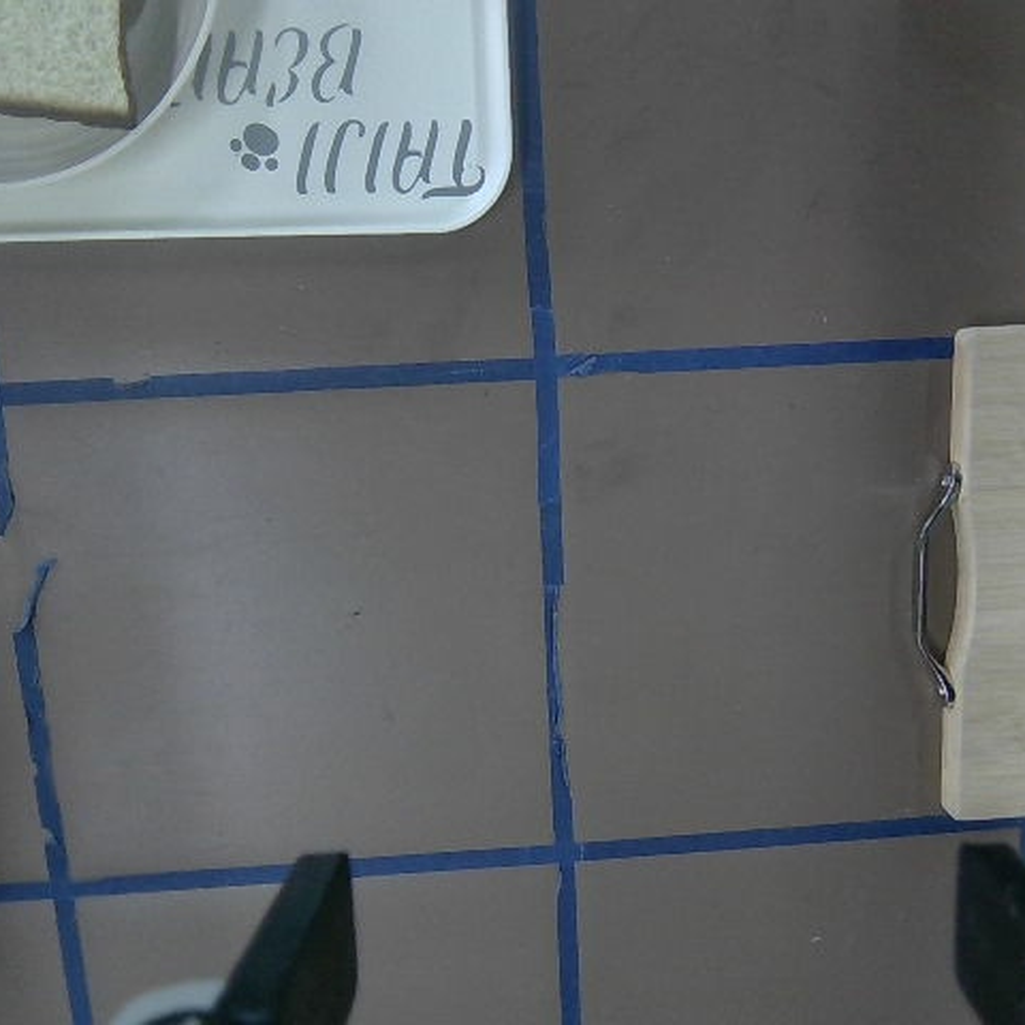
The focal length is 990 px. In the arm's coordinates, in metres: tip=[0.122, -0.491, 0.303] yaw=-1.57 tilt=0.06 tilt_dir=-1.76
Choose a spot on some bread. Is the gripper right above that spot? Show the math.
Bread: pixel (41, 58)
Going straight down, the gripper lands at: (561, 557)
Offset right in the picture ≈ -0.193 m
Offset up in the picture ≈ 0.205 m
Picture right, in the arm's axes = (cos(yaw), sin(yaw)) = (cos(-1.57), sin(-1.57)) = (0.001, -1.000)
Picture up, in the arm's axes = (-sin(yaw), cos(yaw)) = (1.000, 0.001)
Move = offset right × picture right + offset up × picture up = -0.193 × (0.001, -1.000) + 0.205 × (1.000, 0.001) = (0.205, 0.193) m
New position = tip + move = (0.122, -0.491) + (0.205, 0.193) = (0.327, -0.298) m
Length of the move = √(0.205² + 0.193²) = 0.282 m
Lined up (within 0.02 m)? 0.282 ≥ 0.02, so no
